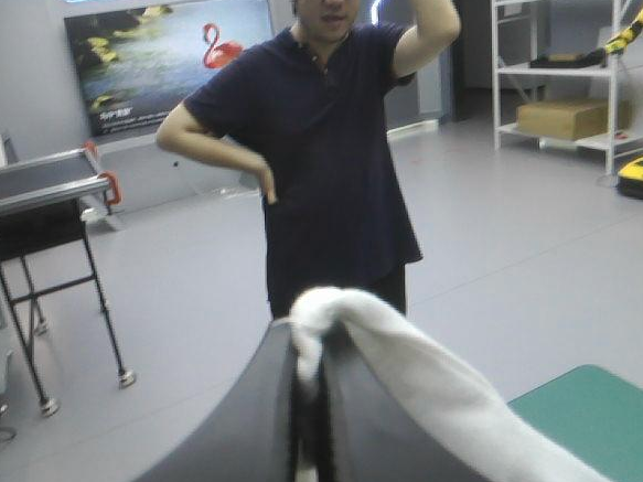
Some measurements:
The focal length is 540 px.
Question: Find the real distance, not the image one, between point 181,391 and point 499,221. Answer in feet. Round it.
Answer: About 7 ft.

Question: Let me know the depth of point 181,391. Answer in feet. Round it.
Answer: About 8 ft.

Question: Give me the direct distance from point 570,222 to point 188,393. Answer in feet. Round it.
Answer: About 8 ft.

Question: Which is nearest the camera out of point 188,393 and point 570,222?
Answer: Point 188,393.

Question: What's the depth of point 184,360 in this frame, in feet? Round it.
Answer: About 9 ft.

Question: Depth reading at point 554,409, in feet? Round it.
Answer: About 4 ft.

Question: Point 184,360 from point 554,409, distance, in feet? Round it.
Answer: About 6 ft.

